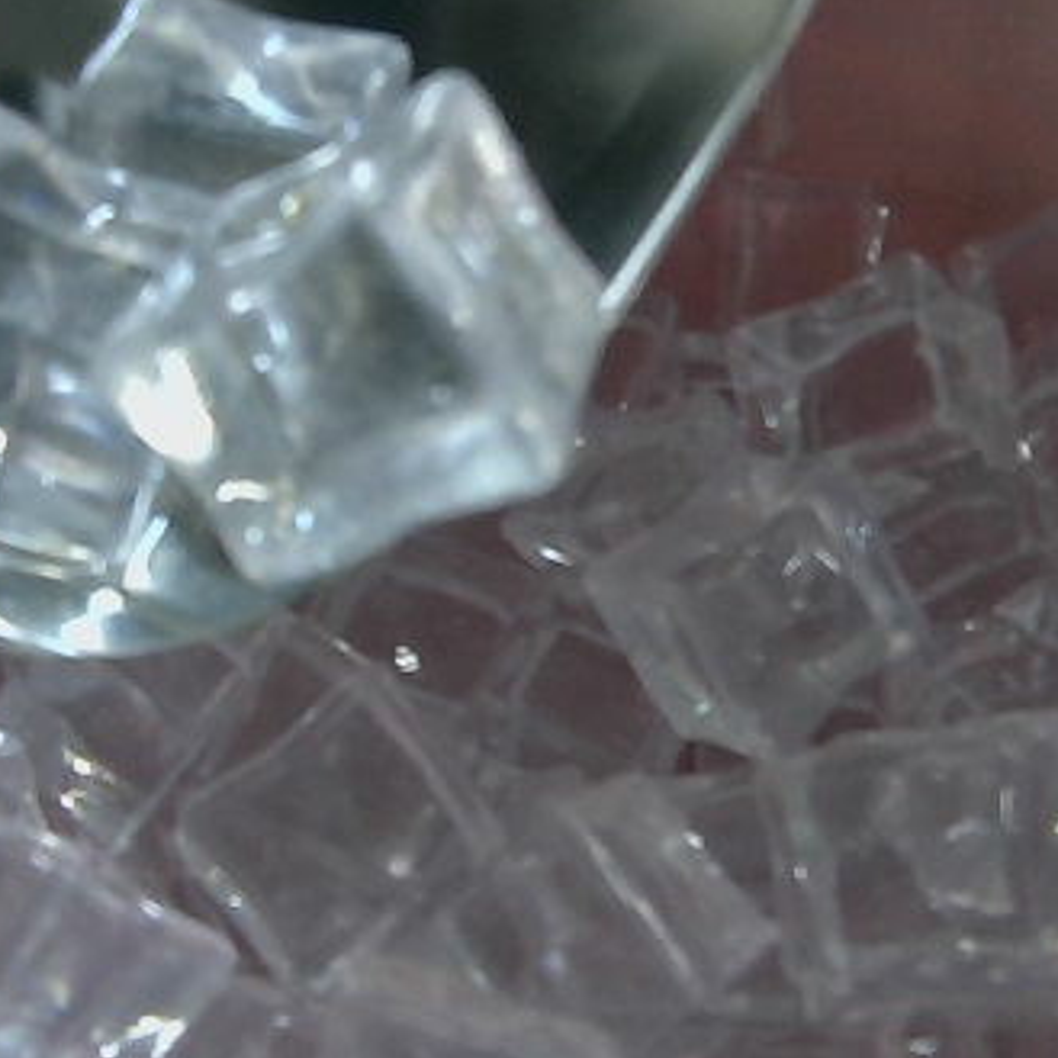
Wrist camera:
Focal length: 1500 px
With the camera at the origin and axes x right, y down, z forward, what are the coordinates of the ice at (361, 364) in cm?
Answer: (-1.0, -1.5, 13.3)
